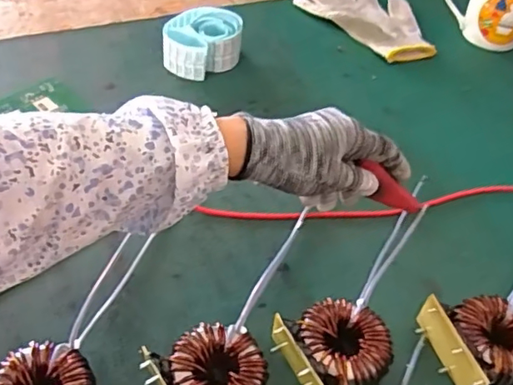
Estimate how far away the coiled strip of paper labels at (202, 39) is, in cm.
67.4
